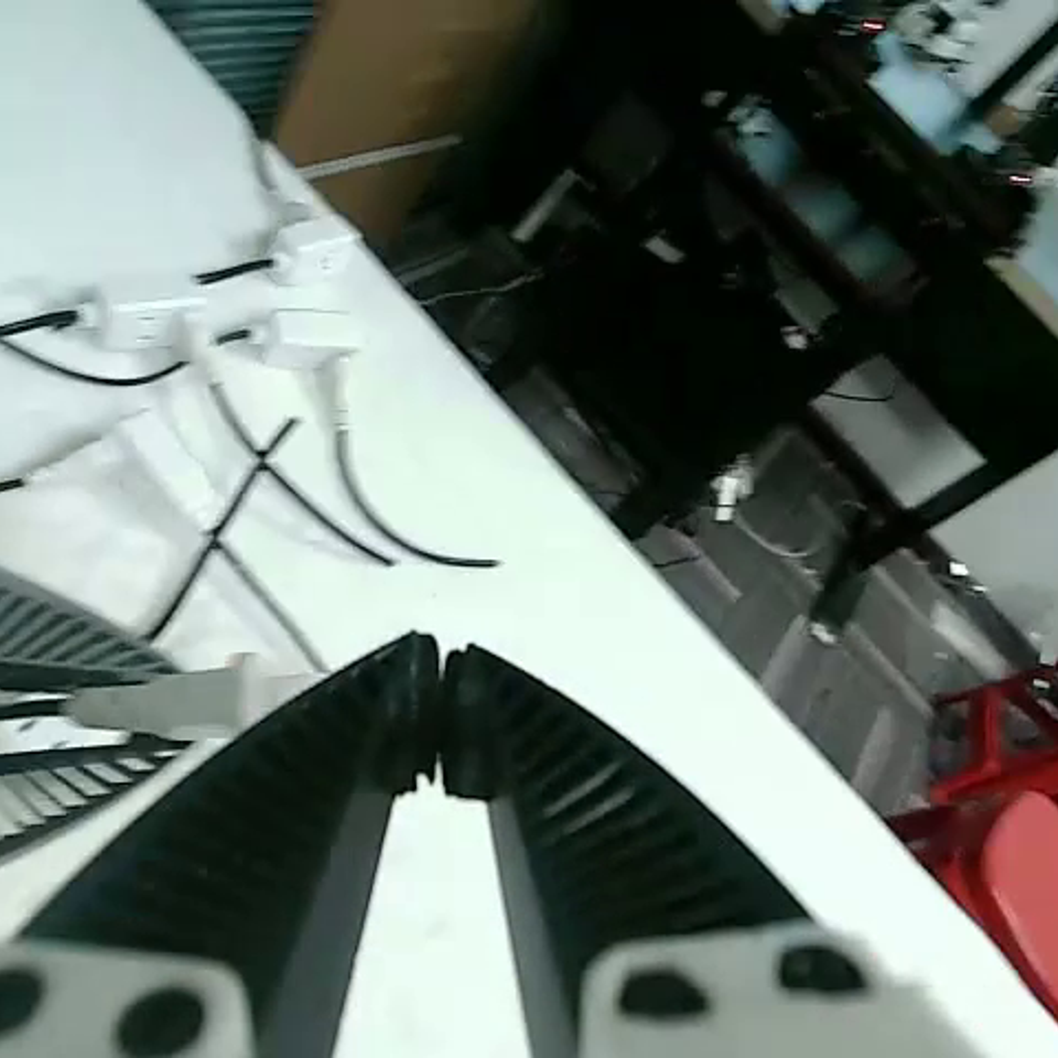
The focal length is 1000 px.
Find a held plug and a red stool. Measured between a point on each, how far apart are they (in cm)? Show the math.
Held plug: pixel (199, 702), depth ~ 19.6 cm
Red stool: pixel (1041, 882), depth ~ 122.6 cm
Gap in the image plane ~ 84.8 cm
Depth gap = 122.6 - 19.6 = 103.0 cm
Total distance = sqrt(gap in the image plane**2 + depth gap**2) = sqrt(84.8**2 + 103.0**2) = 133.4 cm
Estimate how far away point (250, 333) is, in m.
0.520
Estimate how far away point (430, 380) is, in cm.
58.0
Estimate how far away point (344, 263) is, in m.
0.589
